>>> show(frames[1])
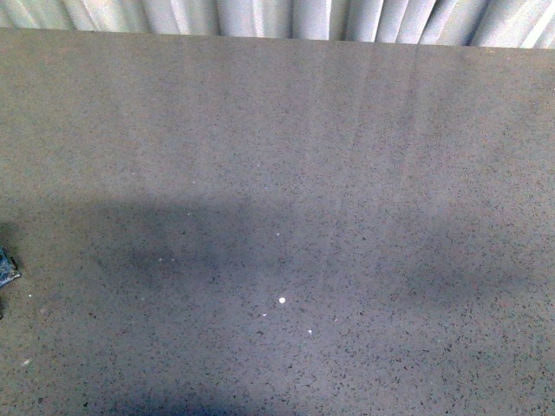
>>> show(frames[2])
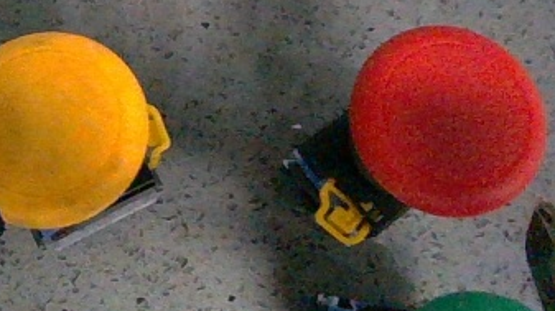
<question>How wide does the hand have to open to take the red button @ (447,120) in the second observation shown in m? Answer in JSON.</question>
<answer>{"estimate_m": 0.037}</answer>
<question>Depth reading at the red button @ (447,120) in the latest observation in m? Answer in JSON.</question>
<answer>{"estimate_m": 0.123}</answer>
